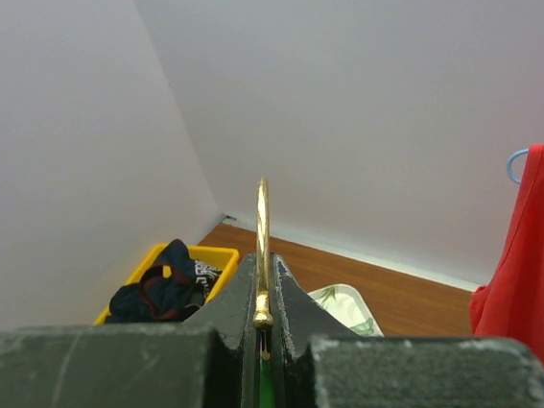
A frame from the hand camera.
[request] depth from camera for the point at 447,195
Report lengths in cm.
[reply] 65.6
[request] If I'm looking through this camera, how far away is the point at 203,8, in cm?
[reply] 71.1
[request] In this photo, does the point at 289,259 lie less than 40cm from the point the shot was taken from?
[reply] No.
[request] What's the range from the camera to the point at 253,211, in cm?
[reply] 102.1
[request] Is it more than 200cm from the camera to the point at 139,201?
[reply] No.
